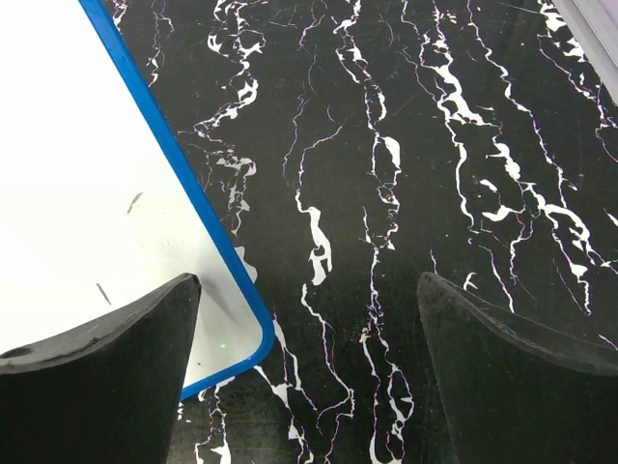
1. Which one's nearer, the spot at 81,390 or the spot at 9,308? Tell me briefly.
The spot at 81,390 is nearer the lens.
2. What distance separates the spot at 419,407 from the camera? Tell me briefly.
About 184 millimeters from the camera.
3. Check: the spot at 426,441 nearer than 300 millimeters to camera?
yes
